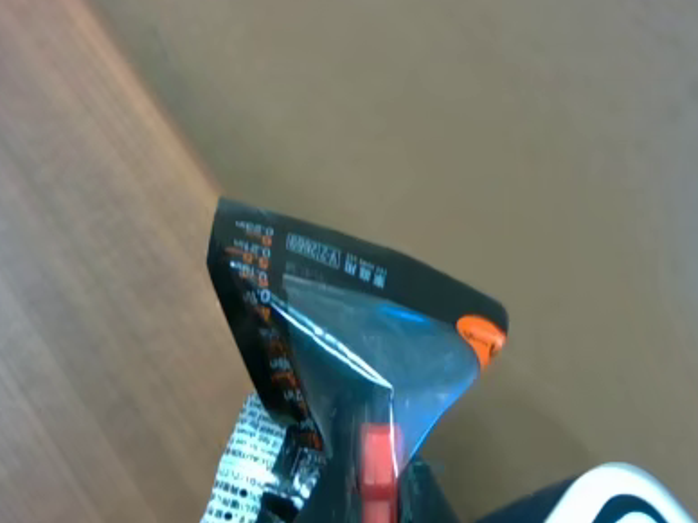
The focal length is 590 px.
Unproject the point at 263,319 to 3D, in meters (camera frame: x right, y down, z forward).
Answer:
(-0.014, 0.009, 0.096)

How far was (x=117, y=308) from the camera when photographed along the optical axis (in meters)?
0.204

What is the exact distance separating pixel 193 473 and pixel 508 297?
12.3cm

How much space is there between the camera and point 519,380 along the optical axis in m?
0.216

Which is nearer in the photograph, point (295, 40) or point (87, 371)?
point (87, 371)

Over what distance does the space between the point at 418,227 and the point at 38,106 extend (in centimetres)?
15.6

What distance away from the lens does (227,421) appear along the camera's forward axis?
0.203 m

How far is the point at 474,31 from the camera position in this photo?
19.6cm

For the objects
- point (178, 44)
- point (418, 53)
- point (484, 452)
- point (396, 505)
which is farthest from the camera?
point (178, 44)

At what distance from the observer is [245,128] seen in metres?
0.268

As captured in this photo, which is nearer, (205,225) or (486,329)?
(486,329)

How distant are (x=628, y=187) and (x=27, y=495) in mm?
194

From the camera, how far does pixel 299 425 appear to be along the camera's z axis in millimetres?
103

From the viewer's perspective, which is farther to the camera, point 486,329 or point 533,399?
point 533,399

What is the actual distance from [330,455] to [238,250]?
0.036m

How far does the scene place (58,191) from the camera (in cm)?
21.8

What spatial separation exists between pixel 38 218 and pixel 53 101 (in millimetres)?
62

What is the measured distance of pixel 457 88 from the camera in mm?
204

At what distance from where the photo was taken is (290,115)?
251mm

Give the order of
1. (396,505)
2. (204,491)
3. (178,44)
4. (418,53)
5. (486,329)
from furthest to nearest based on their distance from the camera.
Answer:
(178,44), (418,53), (204,491), (486,329), (396,505)

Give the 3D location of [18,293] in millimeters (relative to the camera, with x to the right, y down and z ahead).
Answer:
(-103, 10, 188)

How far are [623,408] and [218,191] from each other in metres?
0.188

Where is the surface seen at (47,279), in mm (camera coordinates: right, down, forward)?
(-98, 6, 196)
